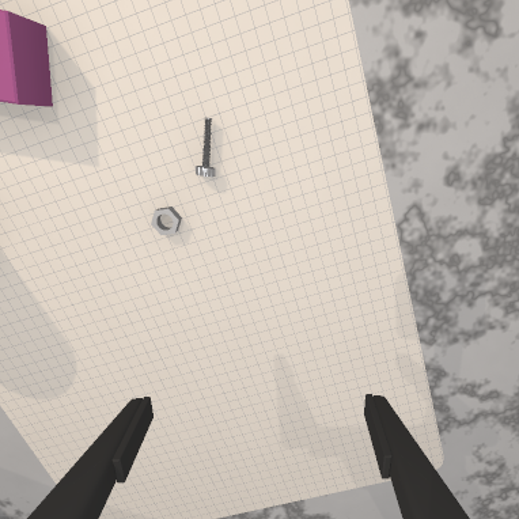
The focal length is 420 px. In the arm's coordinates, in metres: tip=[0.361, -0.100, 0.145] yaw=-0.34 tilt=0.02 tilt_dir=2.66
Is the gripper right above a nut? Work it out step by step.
Nut: at (160, 226)
Spot straight below the gripper: (277, 252)
Gap right in the image ≈ -0.091 m
Gap up in the image ≈ 0.023 m
Image right, in the arm's axes = (cos(yaw), sin(yaw)) = (cos(-0.34), sin(-0.34)) = (0.943, -0.333)
Image up, in the arm's axes = (-sin(yaw), cos(yaw)) = (0.333, 0.943)
Move = gap right · image right + gap up · image up = -0.091 · (0.943, -0.333) + 0.023 · (0.333, 0.943) = (-0.078, 0.052) m
Goal = tip + move = (0.361, -0.100) + (-0.078, 0.052) = (0.283, -0.048) m
Distance to move = √((-0.078)² + 0.052²) = 0.094 m
Lined up (within 0.02 m)? 0.094 ≥ 0.02, so no
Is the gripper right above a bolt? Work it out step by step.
Bolt: at (207, 147)
Spot straight below the gripper: (277, 252)
Gap right in the image ≈ -0.050 m
Gap up in the image ≈ 0.080 m
Image right, in the arm's axes = (cos(yaw), sin(yaw)) = (cos(-0.34), sin(-0.34)) = (0.943, -0.333)
Image up, in the arm's axes = (-sin(yaw), cos(yaw)) = (0.333, 0.943)
Move = gap right · image right + gap up · image up = -0.050 · (0.943, -0.333) + 0.080 · (0.333, 0.943) = (-0.021, 0.092) m
Goal = tip + move = (0.361, -0.100) + (-0.021, 0.092) = (0.340, -0.008) m
Distance to move = √((-0.021)² + 0.092²) = 0.094 m
Lined up (within 0.02 m)? 0.094 ≥ 0.02, so no
